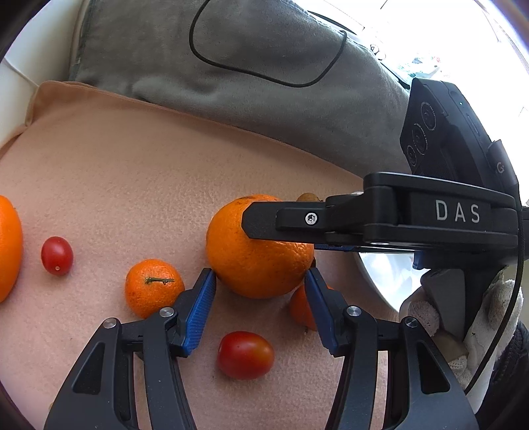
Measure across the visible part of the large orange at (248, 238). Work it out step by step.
Physical span ≈ 6.3 cm
Opposite edges: (224, 206), (288, 291)
Apparent span = √((288 - 224)² + (291 - 206)²) = 106 px
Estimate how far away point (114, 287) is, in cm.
9.8
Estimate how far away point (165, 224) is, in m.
0.141
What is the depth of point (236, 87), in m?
0.195
